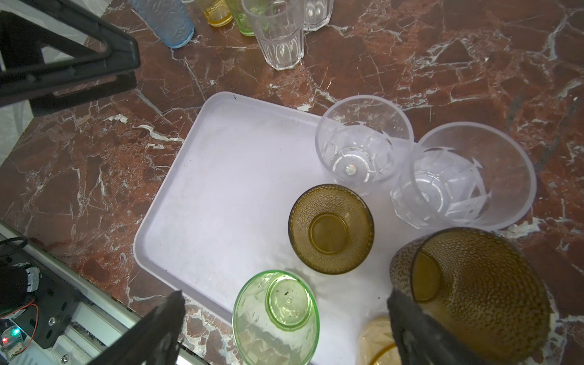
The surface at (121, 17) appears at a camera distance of 46.7 cm.
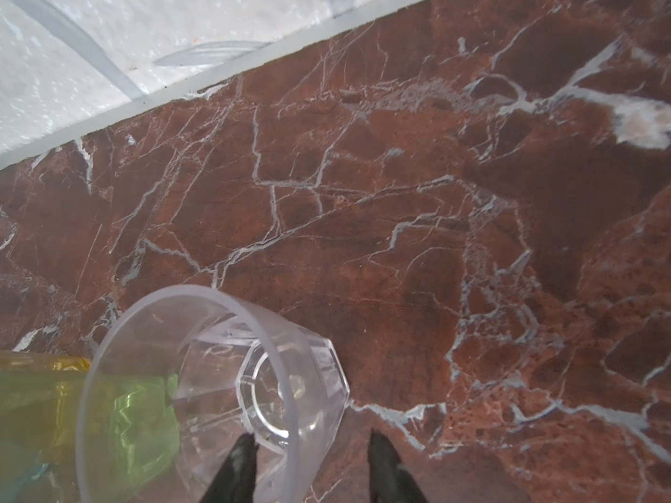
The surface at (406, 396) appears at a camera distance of 16.0 cm.
